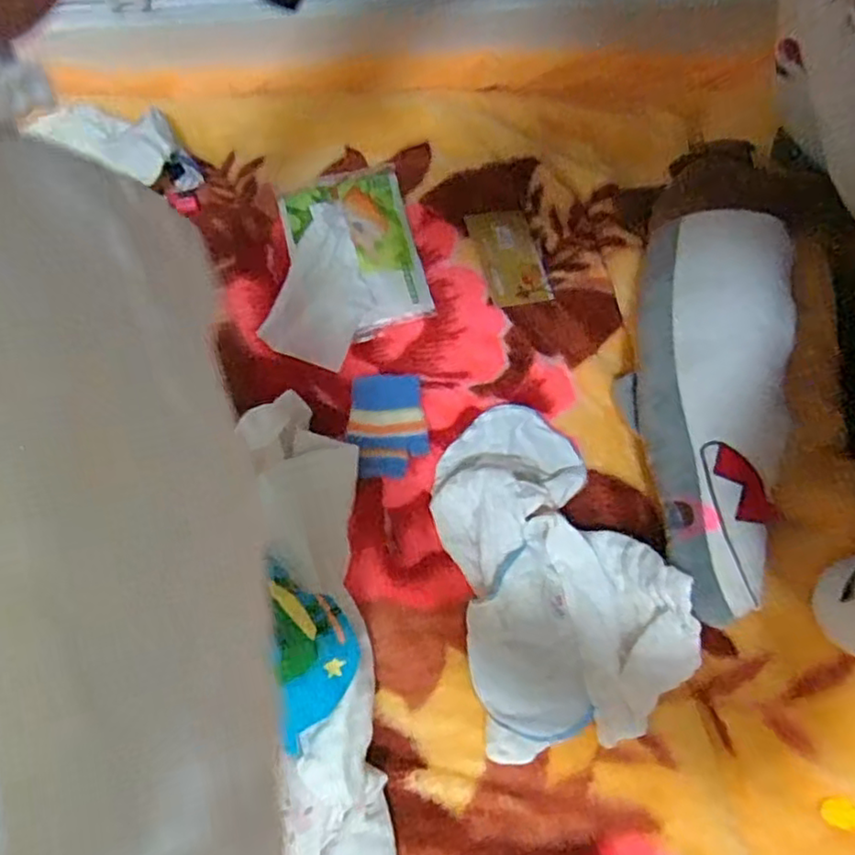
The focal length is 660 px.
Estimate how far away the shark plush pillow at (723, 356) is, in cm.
48.3
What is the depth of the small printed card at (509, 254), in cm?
54.4
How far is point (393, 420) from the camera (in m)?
0.502
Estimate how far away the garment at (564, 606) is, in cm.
46.3
